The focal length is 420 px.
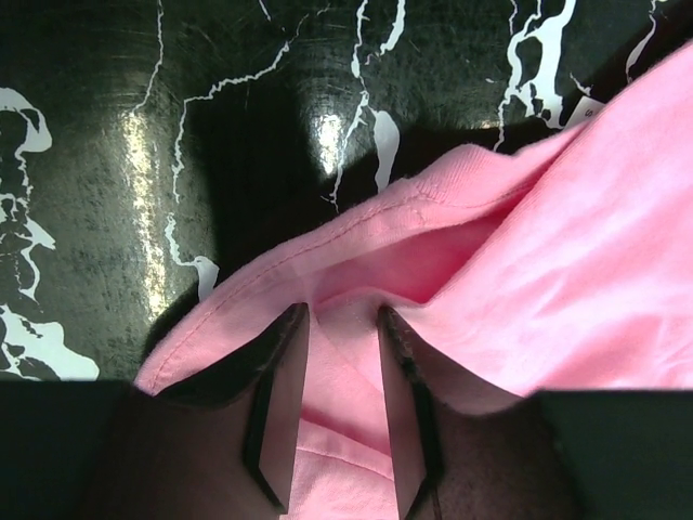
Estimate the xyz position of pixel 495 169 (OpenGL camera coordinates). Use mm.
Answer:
(43, 28, -124)

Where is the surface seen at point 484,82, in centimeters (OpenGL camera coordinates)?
(4.4, 5.8, -13.4)

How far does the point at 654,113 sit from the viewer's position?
0.141 m

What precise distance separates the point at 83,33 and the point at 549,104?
0.459 ft

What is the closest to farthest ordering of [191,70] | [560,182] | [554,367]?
[191,70] → [560,182] → [554,367]

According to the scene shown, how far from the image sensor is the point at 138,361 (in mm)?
146

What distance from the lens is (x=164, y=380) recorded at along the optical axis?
0.457 ft

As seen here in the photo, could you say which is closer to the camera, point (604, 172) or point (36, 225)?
point (36, 225)

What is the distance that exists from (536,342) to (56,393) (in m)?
0.172

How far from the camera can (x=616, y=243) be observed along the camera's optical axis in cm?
15.8

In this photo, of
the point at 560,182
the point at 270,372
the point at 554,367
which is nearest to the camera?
the point at 270,372

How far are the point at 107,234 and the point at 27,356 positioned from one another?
0.051 meters

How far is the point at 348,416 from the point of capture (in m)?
0.171

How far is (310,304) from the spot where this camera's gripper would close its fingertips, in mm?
13

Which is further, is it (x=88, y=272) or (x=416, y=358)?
(x=88, y=272)

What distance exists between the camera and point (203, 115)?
0.388 feet

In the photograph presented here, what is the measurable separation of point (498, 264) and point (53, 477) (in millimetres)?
131

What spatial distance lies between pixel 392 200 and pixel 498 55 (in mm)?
60

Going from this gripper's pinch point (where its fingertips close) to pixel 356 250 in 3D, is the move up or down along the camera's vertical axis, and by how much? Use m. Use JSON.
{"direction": "up", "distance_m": 0.023}

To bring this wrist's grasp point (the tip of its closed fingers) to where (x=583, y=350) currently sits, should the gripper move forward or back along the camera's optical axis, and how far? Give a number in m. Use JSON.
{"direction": "forward", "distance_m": 0.037}

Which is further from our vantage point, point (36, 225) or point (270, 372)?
point (36, 225)

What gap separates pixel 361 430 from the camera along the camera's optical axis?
17.5 centimetres

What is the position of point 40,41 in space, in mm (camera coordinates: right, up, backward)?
(-75, 54, -102)

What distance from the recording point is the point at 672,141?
5.77 inches

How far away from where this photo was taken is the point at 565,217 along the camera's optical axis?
14.2cm

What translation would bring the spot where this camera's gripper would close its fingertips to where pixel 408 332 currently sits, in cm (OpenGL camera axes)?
(1.9, 0.1, 3.3)

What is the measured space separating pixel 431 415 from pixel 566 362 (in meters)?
0.147
